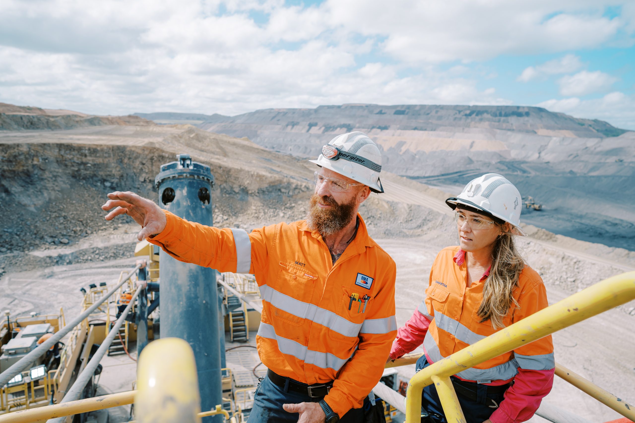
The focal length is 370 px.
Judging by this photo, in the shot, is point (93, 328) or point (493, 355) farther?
point (93, 328)

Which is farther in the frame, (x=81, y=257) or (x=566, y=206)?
(x=566, y=206)

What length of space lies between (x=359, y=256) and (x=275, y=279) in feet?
1.77

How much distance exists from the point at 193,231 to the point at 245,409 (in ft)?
18.5

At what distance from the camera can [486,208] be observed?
2432 mm

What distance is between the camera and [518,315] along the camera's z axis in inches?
87.4

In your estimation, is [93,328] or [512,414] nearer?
[512,414]

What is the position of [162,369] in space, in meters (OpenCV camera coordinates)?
(-0.34, 0.35, 0.83)

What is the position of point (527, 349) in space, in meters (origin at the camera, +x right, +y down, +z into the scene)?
(1.19, 0.78, 2.11)

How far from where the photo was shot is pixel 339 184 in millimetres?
2498

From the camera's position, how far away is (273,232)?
94.0 inches

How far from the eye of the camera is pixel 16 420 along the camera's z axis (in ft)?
5.85

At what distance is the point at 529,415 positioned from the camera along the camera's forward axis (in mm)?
2195

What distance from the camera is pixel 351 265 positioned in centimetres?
227

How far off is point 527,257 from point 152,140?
104 feet

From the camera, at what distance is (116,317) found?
9.38 metres

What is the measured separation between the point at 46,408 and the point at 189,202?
10.2 feet

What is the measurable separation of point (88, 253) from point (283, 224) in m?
21.0

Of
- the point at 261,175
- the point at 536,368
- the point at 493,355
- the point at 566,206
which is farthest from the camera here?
the point at 566,206

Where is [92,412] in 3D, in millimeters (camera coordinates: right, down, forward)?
(-5258, 4705, 8711)

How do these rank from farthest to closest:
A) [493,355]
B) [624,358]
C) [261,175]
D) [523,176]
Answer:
[523,176] > [261,175] > [624,358] > [493,355]

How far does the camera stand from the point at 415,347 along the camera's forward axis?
2893mm

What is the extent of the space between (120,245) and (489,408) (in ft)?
71.3
